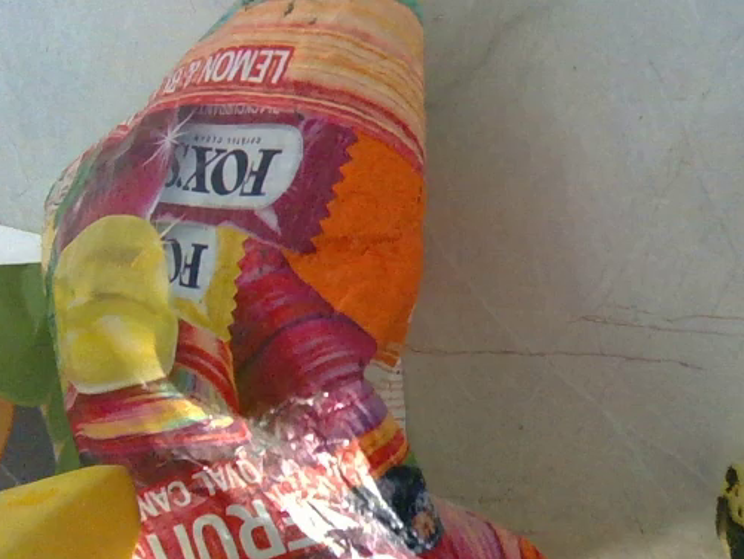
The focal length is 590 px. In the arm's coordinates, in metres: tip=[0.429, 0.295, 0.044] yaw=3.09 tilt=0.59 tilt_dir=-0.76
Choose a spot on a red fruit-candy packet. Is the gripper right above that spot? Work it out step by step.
Red fruit-candy packet: pixel (233, 250)
Going straight down, the gripper lands at: (486, 439)
Offset right in the image: about -0.014 m
Offset up in the image: about 0.040 m
Image right, in the arm's axes = (cos(yaw), sin(yaw)) = (cos(3.09), sin(3.09)) = (-0.999, 0.052)
Image up, in the arm's axes = (-sin(yaw), cos(yaw)) = (-0.052, -0.999)
Move = offset right * image right + offset up * image up = -0.014 * (-0.999, 0.052) + 0.040 * (-0.052, -0.999) = (0.012, -0.041) m
Target = tip + move = (0.429, 0.295) + (0.012, -0.041) = (0.441, 0.254) m
Distance to move = sqrt(0.012^2 + (-0.041)^2) = 0.043 m
Lined up (within 0.02 m)? 0.043 >= 0.02, so no
